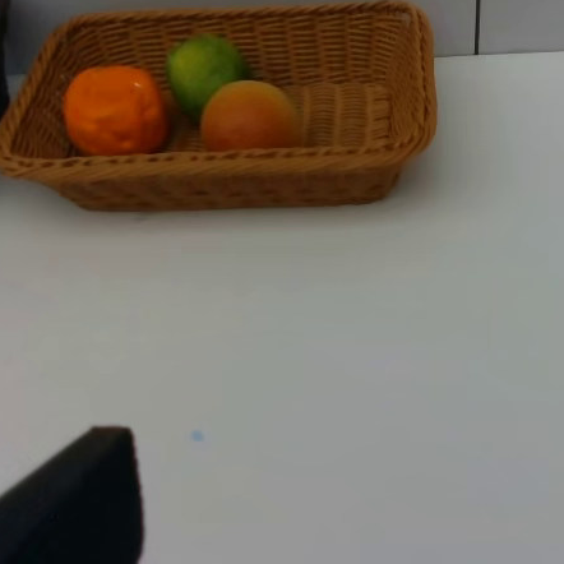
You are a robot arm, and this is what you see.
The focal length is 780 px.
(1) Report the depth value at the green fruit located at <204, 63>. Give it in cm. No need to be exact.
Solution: 56cm
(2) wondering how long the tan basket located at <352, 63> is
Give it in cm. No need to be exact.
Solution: 29cm
